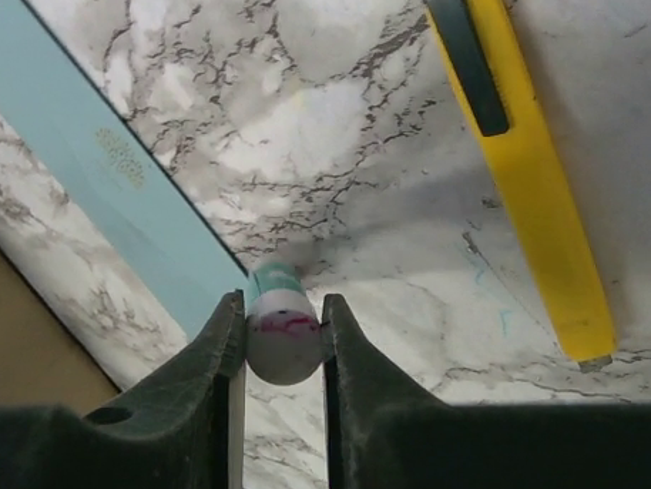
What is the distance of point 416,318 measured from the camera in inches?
7.34

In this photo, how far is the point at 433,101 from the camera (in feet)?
0.43

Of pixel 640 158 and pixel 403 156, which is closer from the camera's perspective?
pixel 640 158

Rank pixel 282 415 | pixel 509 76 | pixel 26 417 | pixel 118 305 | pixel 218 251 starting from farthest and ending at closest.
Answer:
1. pixel 118 305
2. pixel 282 415
3. pixel 218 251
4. pixel 509 76
5. pixel 26 417

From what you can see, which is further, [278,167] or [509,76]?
[278,167]

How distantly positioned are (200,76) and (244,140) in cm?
2.5

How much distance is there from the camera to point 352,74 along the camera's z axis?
141 mm

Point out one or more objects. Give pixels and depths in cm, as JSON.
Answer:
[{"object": "green label", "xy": [284, 341], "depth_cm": 13.8}]

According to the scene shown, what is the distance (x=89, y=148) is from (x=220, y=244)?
0.08m

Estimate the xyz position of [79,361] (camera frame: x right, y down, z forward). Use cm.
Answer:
(-24.7, 11.7, 55.4)

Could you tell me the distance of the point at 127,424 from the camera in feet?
0.23

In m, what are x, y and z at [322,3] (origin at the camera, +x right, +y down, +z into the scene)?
(-0.001, -0.058, 0.133)

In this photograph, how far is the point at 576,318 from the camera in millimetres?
134

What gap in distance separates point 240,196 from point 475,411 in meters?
0.18

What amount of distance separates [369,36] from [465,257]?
6.5 cm

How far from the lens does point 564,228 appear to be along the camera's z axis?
121 mm

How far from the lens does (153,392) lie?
0.281 ft

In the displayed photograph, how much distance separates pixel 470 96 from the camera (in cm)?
11.3
